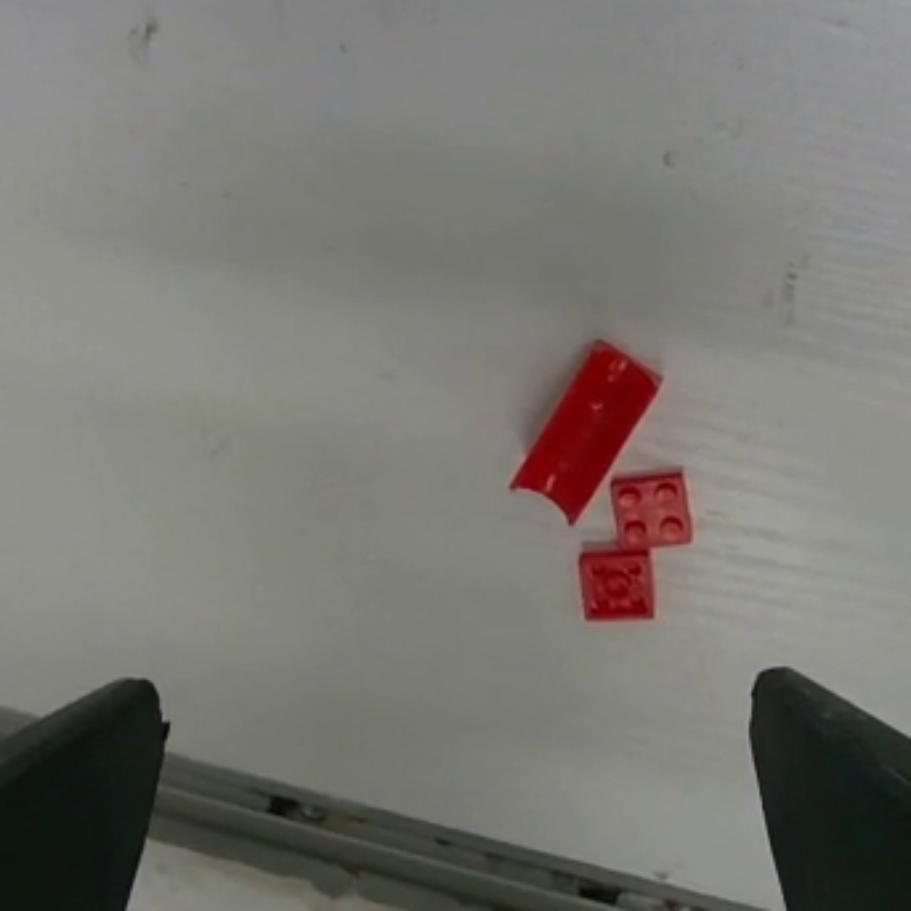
1. Give your best guess for how wide the small red lego at 654,516 is. Answer in inches. Reply in plain English.
Somewhere near 0.7 inches.
2. depth from camera for the small red lego at 654,516
Answer in inches. Reply in plain English.
I'd estimate 9.0 inches.
